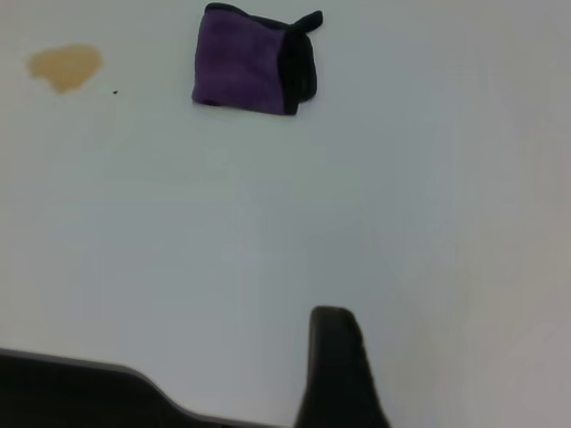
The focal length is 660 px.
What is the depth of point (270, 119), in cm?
58.6
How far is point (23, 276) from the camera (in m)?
0.51
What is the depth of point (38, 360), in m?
0.47
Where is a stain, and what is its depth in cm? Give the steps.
Pixel: (66, 67)
Edge pixels: (35, 77), (101, 57)
Span in pixels = √((101 - 35)² + (77 - 57)²) = 69 px
Physical span ≈ 6.3 cm
Depth = focal length × physical span / span in pixels = 660 × 6.3 / 69 = 60.3 cm
